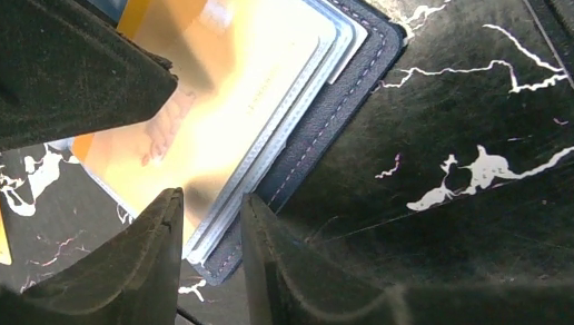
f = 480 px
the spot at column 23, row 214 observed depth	210 mm
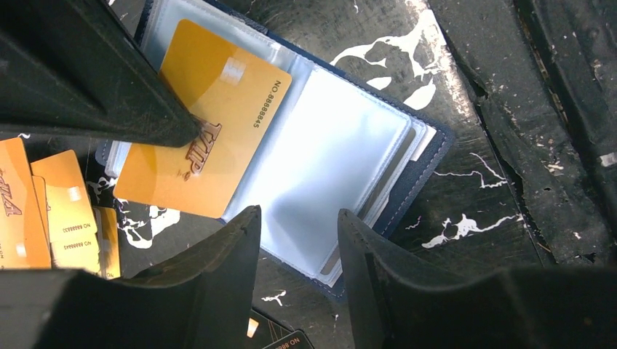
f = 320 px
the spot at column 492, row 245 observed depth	144 mm
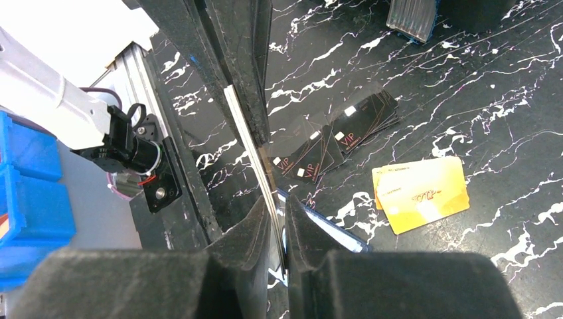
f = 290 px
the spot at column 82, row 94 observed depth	360 mm
